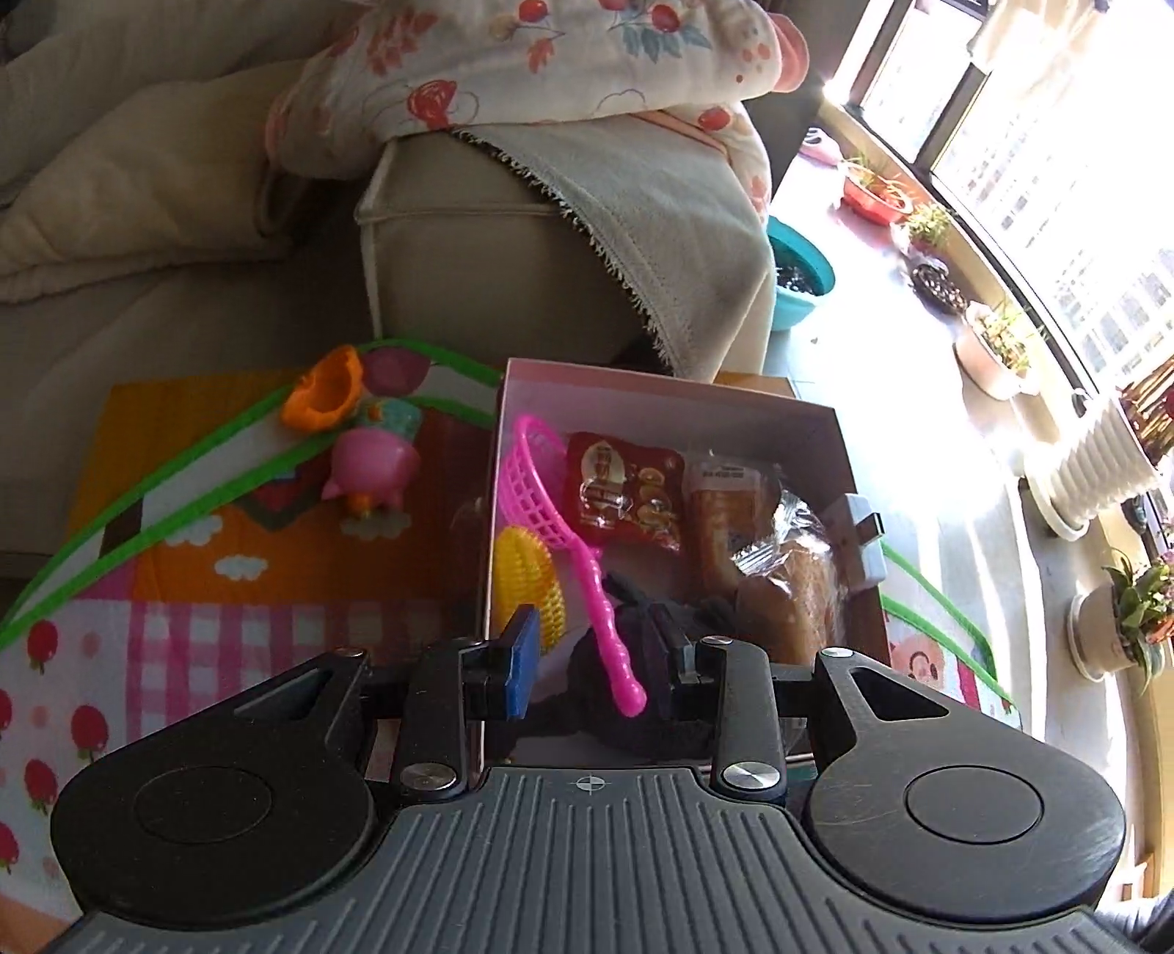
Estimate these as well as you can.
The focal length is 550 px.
Query: In the camera image, which way should you not move to go from the orange cup toward the red snack packet located at (x=624, y=487), left or right?
Result: left
Query: Sweeping your gaze from the left side of the picture, which of the orange cup or the red snack packet located at (x=624, y=487) would you notice later?
Result: the red snack packet
